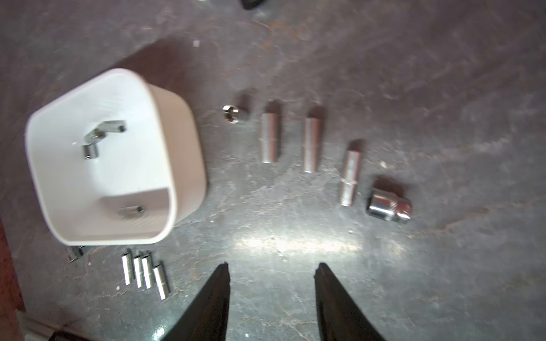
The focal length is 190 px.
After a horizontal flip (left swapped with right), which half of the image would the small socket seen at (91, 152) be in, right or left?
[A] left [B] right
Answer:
B
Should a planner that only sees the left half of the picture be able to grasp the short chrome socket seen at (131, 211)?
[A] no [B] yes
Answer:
B
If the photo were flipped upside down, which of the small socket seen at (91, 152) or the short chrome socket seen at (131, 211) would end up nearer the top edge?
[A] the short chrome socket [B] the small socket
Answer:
A
